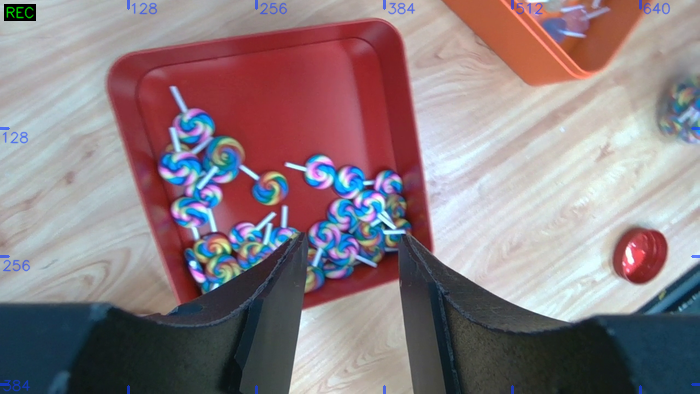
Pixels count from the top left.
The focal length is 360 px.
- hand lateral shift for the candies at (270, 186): left 7 cm
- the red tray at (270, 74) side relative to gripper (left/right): left
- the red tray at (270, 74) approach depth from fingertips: 17 cm
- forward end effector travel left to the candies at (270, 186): 11 cm
